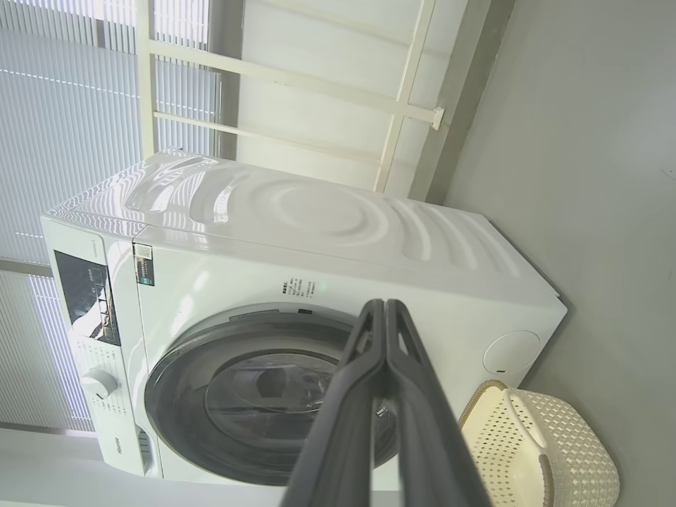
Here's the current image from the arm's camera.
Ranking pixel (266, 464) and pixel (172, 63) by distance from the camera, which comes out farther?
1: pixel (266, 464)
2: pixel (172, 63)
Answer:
2: pixel (172, 63)
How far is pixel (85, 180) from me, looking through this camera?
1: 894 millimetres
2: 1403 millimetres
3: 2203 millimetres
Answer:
2: 1403 millimetres
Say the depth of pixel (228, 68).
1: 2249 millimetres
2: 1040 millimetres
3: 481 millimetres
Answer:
2: 1040 millimetres
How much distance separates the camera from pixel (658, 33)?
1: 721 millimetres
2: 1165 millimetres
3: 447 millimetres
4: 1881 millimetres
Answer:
3: 447 millimetres
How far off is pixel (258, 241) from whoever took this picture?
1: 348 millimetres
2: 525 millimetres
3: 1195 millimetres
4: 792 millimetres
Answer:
2: 525 millimetres
